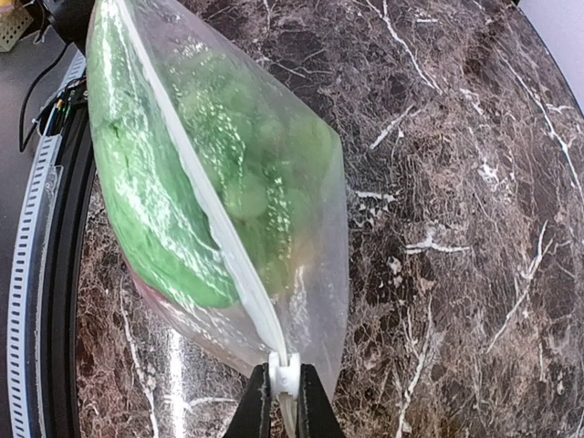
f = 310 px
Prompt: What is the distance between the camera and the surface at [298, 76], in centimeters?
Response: Around 34.9 cm

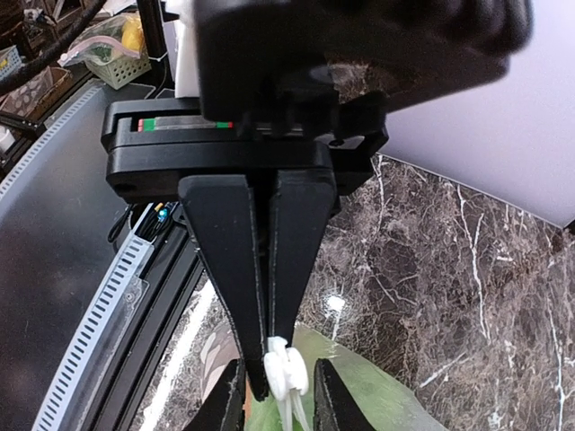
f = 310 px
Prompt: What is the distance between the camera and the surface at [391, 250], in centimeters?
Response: Around 42.9 cm

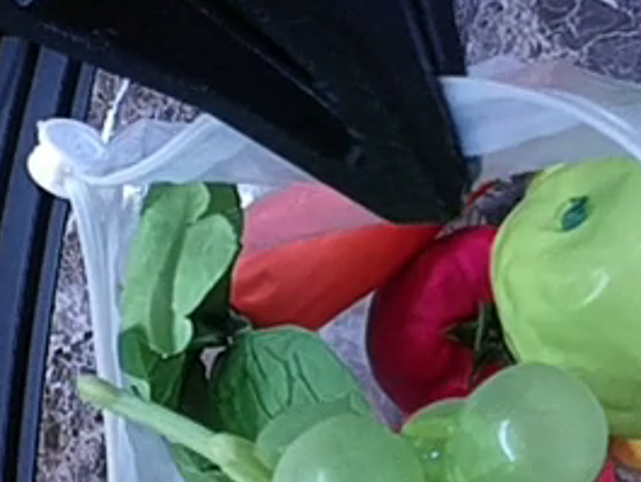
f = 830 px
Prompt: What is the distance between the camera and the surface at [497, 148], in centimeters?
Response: Around 10.9 cm

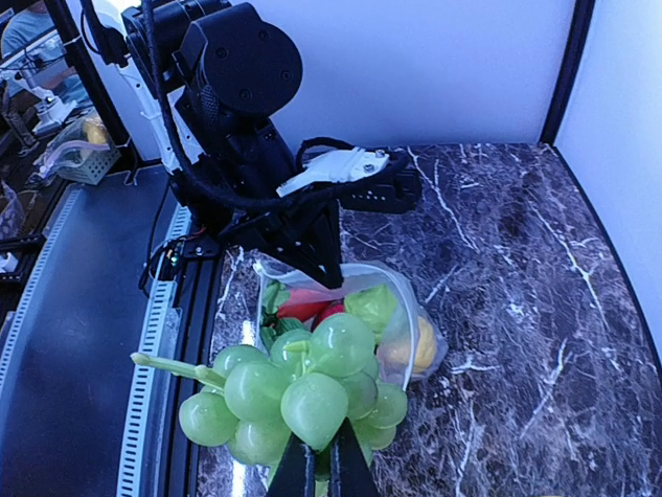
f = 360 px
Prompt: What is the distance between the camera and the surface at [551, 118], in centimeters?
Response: Around 69.6 cm

